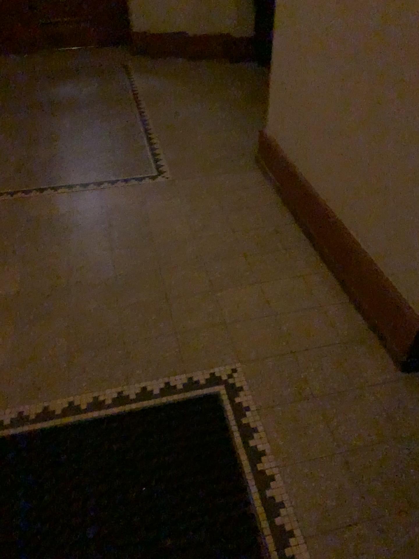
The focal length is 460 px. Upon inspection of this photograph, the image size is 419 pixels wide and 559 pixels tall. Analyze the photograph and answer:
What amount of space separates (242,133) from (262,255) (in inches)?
55.6

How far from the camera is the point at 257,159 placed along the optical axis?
2865 millimetres

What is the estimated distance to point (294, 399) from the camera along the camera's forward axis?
1.55 metres

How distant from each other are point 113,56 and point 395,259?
413 cm

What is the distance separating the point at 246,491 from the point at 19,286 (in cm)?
130

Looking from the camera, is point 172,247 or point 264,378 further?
point 172,247

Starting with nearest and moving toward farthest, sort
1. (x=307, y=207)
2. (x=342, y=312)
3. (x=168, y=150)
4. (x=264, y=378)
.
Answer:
(x=264, y=378) < (x=342, y=312) < (x=307, y=207) < (x=168, y=150)

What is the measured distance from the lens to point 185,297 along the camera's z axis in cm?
196

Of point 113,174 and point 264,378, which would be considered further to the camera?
point 113,174

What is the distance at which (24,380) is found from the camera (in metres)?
1.64

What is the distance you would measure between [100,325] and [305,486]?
96 cm

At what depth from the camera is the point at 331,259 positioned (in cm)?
202

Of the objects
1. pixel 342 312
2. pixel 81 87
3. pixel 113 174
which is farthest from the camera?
pixel 81 87

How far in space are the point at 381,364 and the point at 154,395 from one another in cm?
81

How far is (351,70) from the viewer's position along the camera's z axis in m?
1.67

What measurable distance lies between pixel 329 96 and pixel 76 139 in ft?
6.40

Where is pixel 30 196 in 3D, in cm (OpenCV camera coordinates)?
(-100, -43, 261)

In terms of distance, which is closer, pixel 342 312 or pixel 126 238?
pixel 342 312

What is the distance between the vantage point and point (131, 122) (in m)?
3.43

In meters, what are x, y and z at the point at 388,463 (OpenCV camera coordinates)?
(0.53, 0.56, 1.37)

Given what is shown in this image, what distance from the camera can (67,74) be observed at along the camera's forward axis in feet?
14.1

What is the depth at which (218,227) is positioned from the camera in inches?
92.7

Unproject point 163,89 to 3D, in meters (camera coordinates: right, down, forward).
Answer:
(-0.38, -1.57, 3.97)
